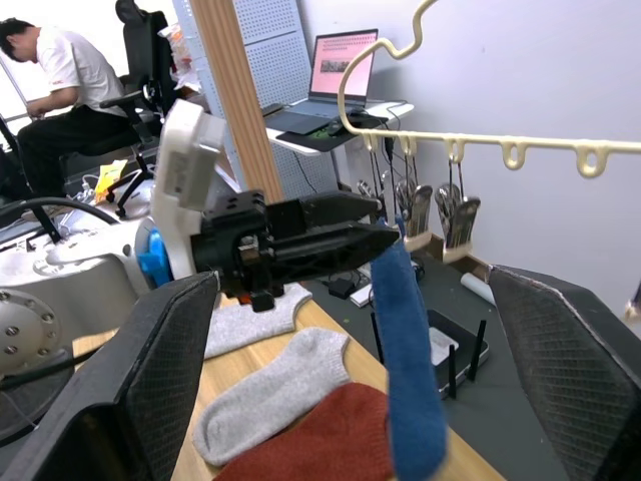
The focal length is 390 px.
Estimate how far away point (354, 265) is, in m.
0.205
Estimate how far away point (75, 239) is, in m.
0.233
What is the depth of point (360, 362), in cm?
40.5
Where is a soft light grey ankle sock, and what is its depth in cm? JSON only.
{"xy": [254, 410], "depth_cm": 37.4}
